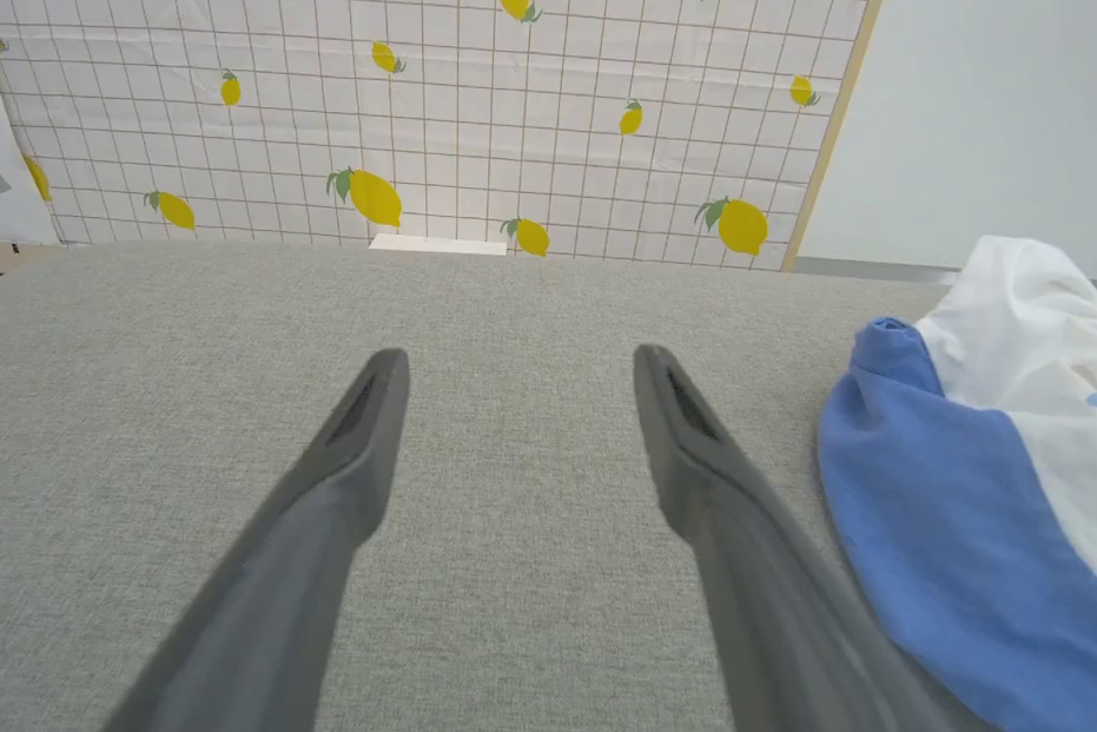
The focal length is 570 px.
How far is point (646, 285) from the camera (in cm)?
39.0
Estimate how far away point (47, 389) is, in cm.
27.2
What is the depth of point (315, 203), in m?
0.93
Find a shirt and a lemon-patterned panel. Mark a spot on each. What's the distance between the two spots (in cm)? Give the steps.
Shirt: pixel (1044, 486), depth ≈ 18.3 cm
Lemon-patterned panel: pixel (457, 73), depth ≈ 81.0 cm
Offset across the image ≈ 47.7 cm
Depth offset = 81.0 - 18.3 = 62.7 cm
Distance = √(offset across the image² + depth offset²) = √(47.7² + 62.7²) = 78.8 cm
